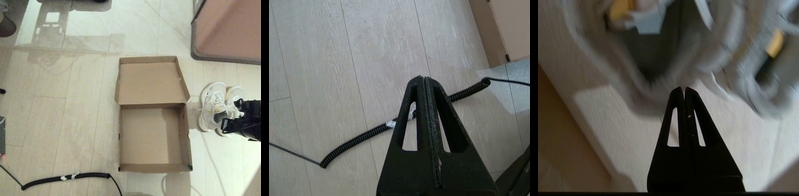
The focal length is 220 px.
> distance camera pixel column 343, row 115
Reply in plain English.
Somewhere near 64.8 centimeters.
> How far off is pixel column 309, row 171 from whoever took this picture? Reply in plain English.
It's about 66.2 centimeters away.
> How far does the camera sit from pixel column 354, row 94? Reply in plain English.
That's 64.4 centimeters.
> I'd like to know the distance between pixel column 459, row 77 and pixel column 355, row 79. Reply in plain English.
29.5 centimeters
> Guess how far pixel column 325, row 95 is from the lens. Reply in plain English.
It's roughly 65.0 centimeters from the lens.
> Is pixel column 459, row 77 more than 100 centimeters from where the picture was taken?
No
> Not the pixel distance, the real one: how far is pixel column 325, row 95 from pixel column 309, row 171? Reply in plain English.
22.8 centimeters or so.
